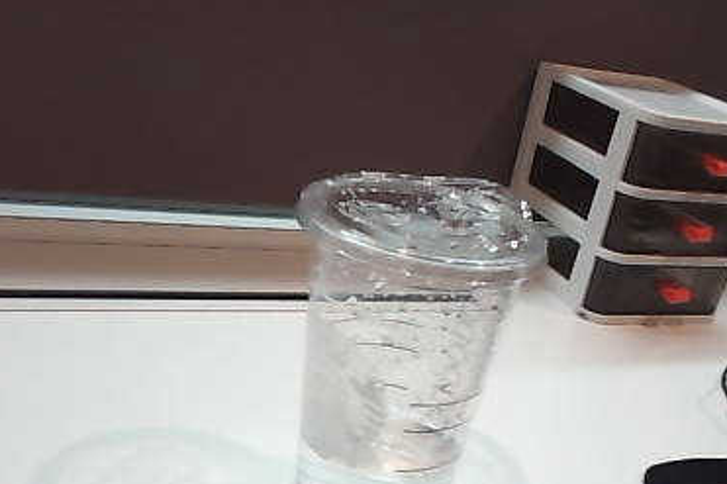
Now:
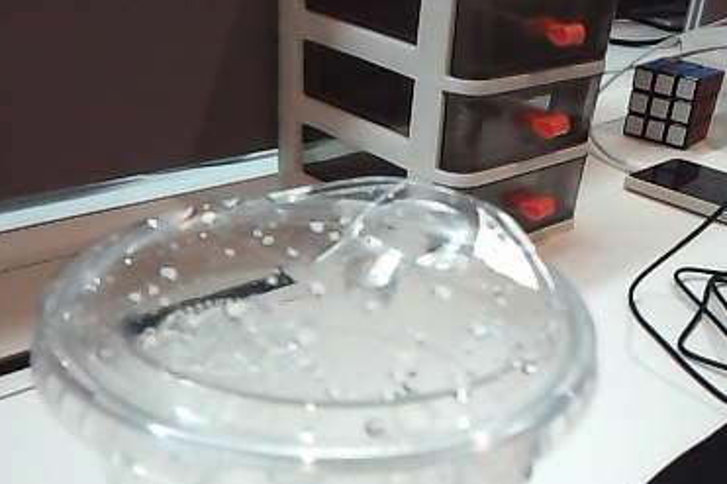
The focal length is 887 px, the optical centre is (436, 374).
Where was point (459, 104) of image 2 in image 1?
[625, 203]
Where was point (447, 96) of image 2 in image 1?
[617, 195]
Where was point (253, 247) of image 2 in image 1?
[404, 193]
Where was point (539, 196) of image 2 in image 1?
[679, 287]
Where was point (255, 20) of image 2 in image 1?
[507, 124]
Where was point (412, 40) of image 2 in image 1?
[603, 152]
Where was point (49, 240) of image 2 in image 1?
hidden
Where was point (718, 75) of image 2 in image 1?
out of view
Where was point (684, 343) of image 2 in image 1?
out of view
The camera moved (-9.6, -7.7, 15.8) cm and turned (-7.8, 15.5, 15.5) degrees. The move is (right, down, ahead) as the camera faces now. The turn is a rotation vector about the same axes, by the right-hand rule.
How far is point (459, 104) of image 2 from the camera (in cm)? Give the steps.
Match in image 1: (625, 203)
Lens distortion: small
Corrected for the turn = (625, 203) rotated by (7.8, -15.5, -15.5) degrees = (317, 64)
Parallax in x = 317 - 459 = -142 px
Pixels from centre = 317 - 436 = -119 px
Depth = (focal length * move right - pixels from centre * move ahead) / parallax = (887 * (-9.6) - (-119) * 15.8) / (-142) = (-8515.2 - (-1880.2)) / (-142) = -6635 / (-142) = 46.7 cm
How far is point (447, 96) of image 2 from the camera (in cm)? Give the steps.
Match in image 1: (617, 195)
Lens distortion: small
Corrected for the turn = (617, 195) rotated by (7.8, -15.5, -15.5) degrees = (307, 57)
Parallax in x = 307 - 447 = -140 px
Pixels from centre = 307 - 436 = -129 px
Depth = (focal length * move right - pixels from centre * move ahead) / parallax = (887 * (-9.6) - (-129) * 15.8) / (-140) = (-8515.2 - (-2038.2)) / (-140) = -6477 / (-140) = 46.3 cm
